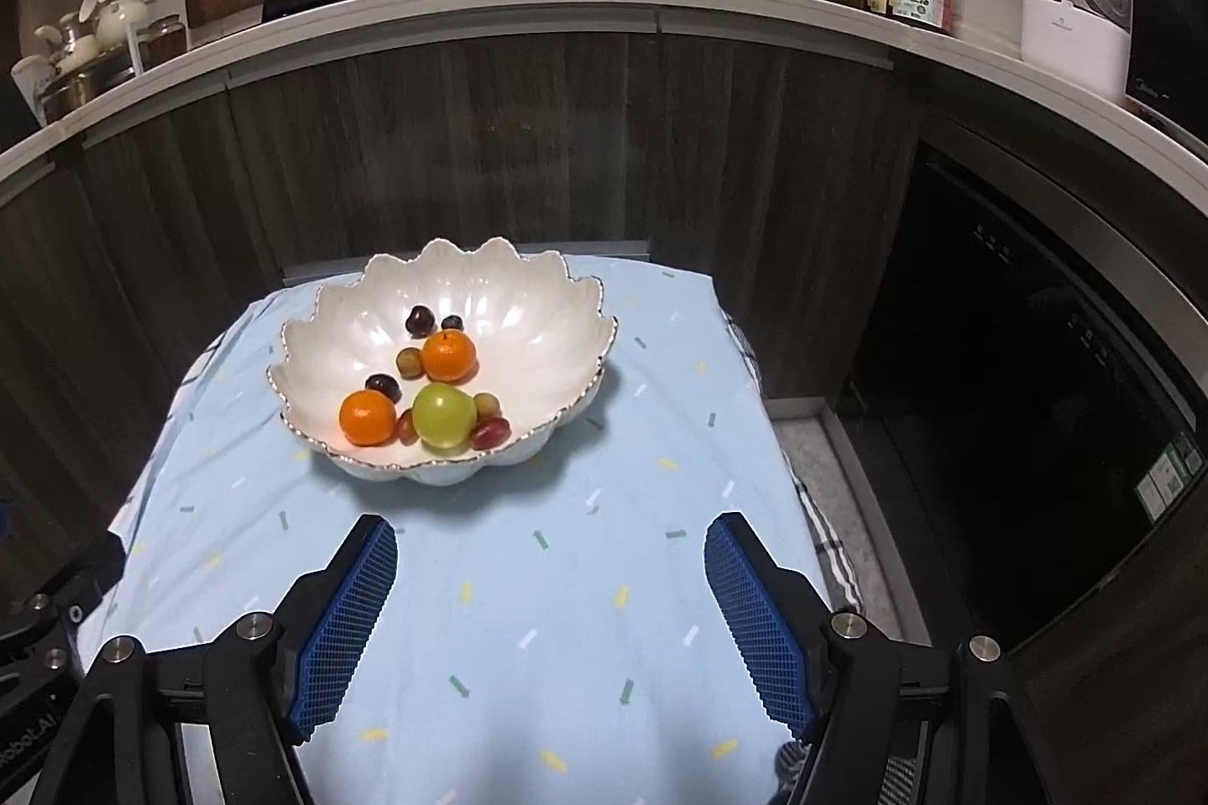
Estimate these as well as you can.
Tell me the distance from the viewpoint to the green fruit at (441, 412).
a) 36.7 cm
b) 9.2 cm
c) 18.3 cm
-> a)
How far is the dark cherry at (418, 325) from where the picture was taken?
a) 106.0 cm
b) 48.7 cm
-> b)
Teleop here, how wide is the green fruit at (441, 412) so I can set the jaws?
a) 9.0 cm
b) 4.7 cm
c) 17.5 cm
-> b)
